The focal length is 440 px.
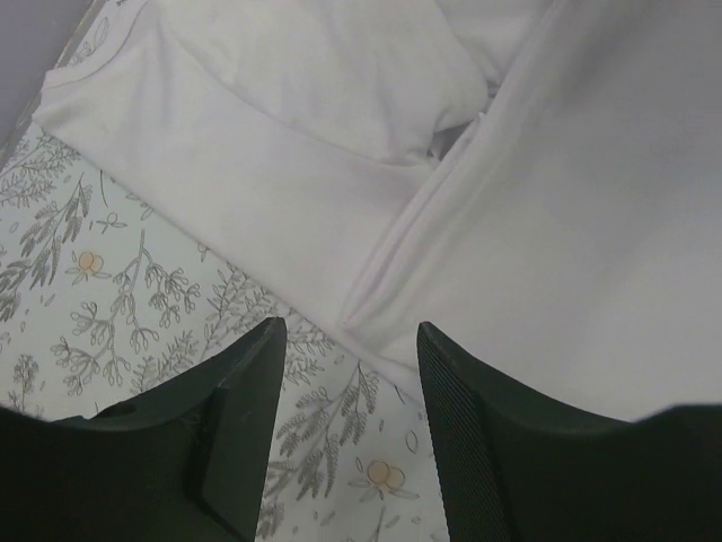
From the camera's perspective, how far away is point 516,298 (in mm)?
199

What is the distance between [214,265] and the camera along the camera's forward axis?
23.6cm

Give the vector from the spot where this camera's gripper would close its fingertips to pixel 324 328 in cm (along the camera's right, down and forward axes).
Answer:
(-1.2, 0.8, 6.8)

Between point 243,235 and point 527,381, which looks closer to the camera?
point 527,381

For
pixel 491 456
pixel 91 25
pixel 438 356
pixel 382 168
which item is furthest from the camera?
pixel 91 25

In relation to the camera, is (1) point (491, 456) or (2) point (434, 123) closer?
(1) point (491, 456)

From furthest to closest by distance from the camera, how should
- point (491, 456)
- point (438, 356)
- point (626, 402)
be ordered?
point (626, 402) → point (438, 356) → point (491, 456)

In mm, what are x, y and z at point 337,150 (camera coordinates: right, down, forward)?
(-7, -64, 228)

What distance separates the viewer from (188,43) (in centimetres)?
25.9

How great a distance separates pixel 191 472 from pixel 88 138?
0.878ft

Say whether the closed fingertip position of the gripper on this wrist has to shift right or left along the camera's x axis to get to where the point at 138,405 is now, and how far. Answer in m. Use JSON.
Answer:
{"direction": "left", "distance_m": 0.036}

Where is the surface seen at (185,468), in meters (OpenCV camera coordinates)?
(-0.025, 0.029, 0.065)

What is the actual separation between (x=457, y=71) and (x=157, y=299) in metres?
0.192

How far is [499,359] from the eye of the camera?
197 millimetres

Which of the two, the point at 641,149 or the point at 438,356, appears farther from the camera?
the point at 641,149

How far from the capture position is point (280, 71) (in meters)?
0.242

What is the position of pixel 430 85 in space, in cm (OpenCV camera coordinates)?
(3.8, -9.1, 21.2)

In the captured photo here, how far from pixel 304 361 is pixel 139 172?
148mm

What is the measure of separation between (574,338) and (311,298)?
0.122 metres

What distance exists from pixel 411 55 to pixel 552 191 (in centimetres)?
9.8

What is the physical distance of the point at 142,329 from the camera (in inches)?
9.53

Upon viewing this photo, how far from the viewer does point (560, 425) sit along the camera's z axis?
0.064m

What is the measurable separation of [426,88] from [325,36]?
0.224 ft

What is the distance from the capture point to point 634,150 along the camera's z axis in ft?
0.639

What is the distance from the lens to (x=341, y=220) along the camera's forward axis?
0.223 meters

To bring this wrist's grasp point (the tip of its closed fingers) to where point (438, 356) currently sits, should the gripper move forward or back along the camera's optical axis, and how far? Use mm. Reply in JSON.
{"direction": "back", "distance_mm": 39}

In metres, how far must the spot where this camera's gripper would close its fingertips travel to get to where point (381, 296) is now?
0.063
